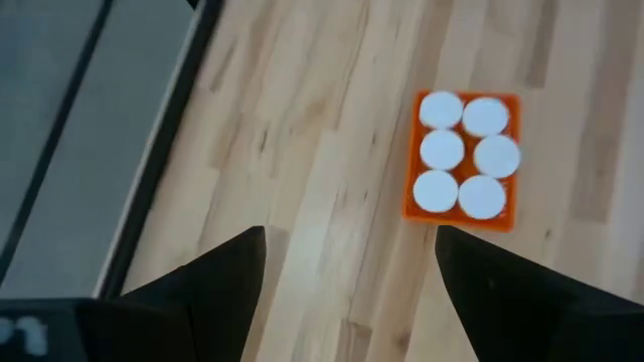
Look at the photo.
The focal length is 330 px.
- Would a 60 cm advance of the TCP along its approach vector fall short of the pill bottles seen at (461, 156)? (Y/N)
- N.
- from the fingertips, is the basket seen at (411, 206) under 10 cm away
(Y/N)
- N.
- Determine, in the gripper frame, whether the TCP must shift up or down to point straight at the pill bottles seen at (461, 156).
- Down.
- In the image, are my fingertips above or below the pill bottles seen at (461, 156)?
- Below.
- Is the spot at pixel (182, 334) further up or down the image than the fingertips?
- Down.
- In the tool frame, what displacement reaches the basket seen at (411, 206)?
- 8.4 cm to the right; 9.0 cm down; 23.3 cm forward.
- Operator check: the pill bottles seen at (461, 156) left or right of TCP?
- Right.
